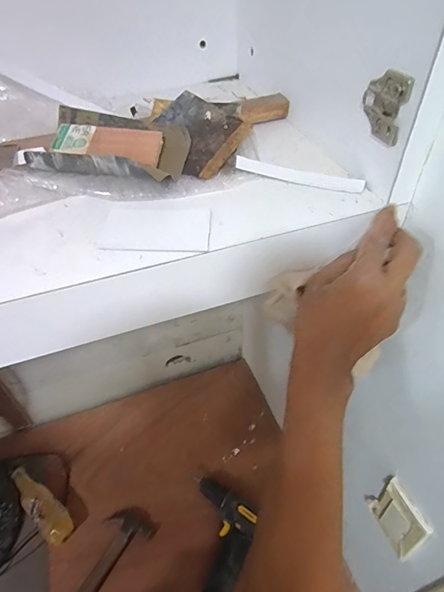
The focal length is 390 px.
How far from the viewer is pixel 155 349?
104.2cm

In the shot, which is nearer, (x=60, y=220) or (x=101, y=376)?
(x=60, y=220)

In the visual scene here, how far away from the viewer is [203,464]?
94.5 cm

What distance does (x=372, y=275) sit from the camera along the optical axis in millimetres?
319

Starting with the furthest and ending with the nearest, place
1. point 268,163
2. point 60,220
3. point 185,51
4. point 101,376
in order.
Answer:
point 101,376 > point 185,51 > point 268,163 > point 60,220

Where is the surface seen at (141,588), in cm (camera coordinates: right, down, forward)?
(-16.1, 58.6, 79.2)

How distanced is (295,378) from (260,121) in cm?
31.8

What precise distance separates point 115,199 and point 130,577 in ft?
2.620

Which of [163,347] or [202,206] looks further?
[163,347]

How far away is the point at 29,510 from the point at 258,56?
98.4 cm

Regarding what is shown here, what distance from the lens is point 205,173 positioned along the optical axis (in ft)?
1.306

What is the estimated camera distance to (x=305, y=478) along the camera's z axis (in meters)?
0.326

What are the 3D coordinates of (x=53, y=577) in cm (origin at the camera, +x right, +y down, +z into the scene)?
(-34.9, 58.2, 81.6)

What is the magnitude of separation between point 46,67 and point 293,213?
0.420m

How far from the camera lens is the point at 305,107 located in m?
0.585

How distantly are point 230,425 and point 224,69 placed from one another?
0.785 meters

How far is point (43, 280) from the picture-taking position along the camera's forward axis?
0.996 feet

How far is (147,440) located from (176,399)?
128 millimetres

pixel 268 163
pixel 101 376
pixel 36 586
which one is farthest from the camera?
pixel 101 376

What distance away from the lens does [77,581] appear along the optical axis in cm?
81.3

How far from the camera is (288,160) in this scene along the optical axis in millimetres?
428

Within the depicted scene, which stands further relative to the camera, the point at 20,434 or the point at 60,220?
the point at 20,434

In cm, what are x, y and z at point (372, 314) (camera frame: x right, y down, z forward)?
(12.4, 1.5, 32.5)
